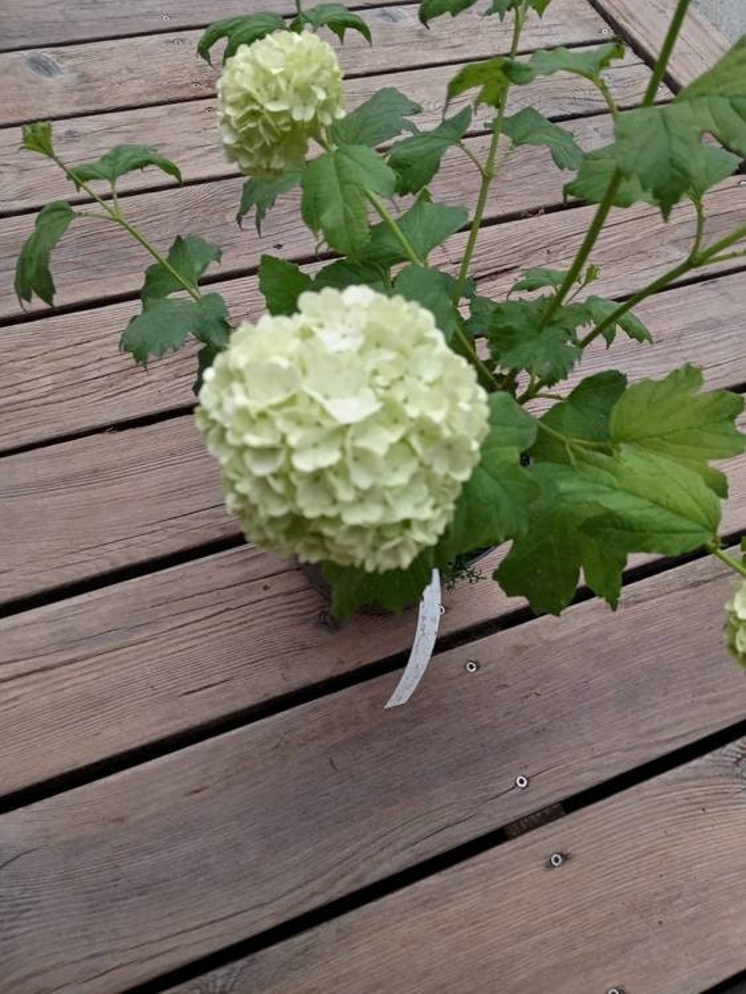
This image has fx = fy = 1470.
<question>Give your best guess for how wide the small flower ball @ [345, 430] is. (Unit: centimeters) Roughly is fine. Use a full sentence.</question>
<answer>The true width of the small flower ball @ [345, 430] is 10 centimetres.</answer>
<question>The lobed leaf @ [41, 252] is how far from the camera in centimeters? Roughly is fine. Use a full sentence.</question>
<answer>From the lens, the lobed leaf @ [41, 252] is about 66 centimetres away.</answer>
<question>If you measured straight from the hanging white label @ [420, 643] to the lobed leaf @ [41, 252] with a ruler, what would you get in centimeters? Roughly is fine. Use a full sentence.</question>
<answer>The distance from the hanging white label @ [420, 643] to the lobed leaf @ [41, 252] is 27 centimetres.</answer>
